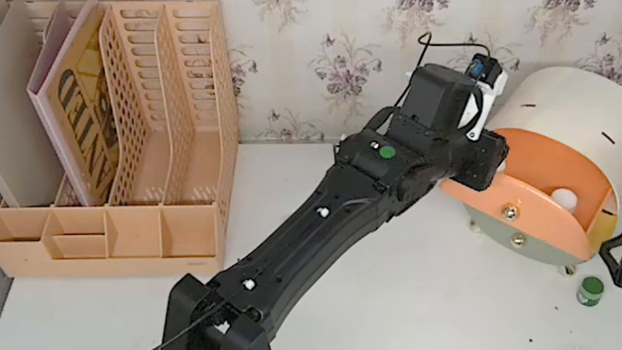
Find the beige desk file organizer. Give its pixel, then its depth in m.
(146, 126), 1.217 m
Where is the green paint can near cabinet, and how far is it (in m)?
(588, 294), 1.002 m
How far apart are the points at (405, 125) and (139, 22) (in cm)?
59.2
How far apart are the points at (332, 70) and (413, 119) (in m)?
0.506
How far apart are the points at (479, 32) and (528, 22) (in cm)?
7.9
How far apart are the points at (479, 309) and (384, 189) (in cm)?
47.7
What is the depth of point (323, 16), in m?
1.088
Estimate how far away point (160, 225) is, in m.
1.013
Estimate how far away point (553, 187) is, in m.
0.887
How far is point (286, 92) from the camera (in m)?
1.190
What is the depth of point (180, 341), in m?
0.582
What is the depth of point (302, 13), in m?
1.088
